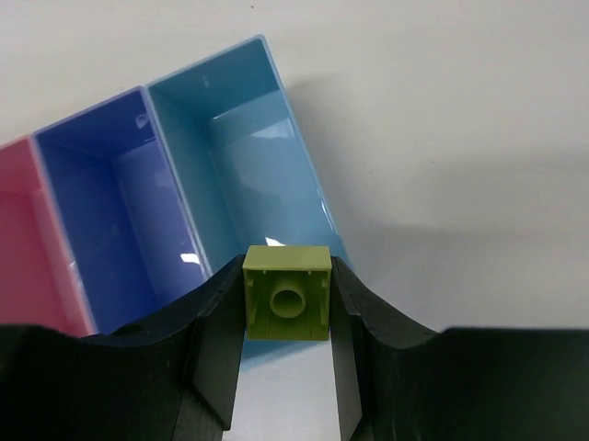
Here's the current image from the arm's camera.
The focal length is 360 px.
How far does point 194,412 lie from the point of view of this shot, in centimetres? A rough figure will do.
About 7cm.

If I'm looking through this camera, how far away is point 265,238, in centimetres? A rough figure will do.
It's about 26cm away.

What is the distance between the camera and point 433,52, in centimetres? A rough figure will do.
It's about 25cm away.

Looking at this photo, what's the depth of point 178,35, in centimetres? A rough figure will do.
Depth: 28cm.

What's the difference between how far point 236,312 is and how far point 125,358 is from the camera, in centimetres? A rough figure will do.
Roughly 7cm farther from the camera.

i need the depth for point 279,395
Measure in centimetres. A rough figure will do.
The camera is 26cm from point 279,395.

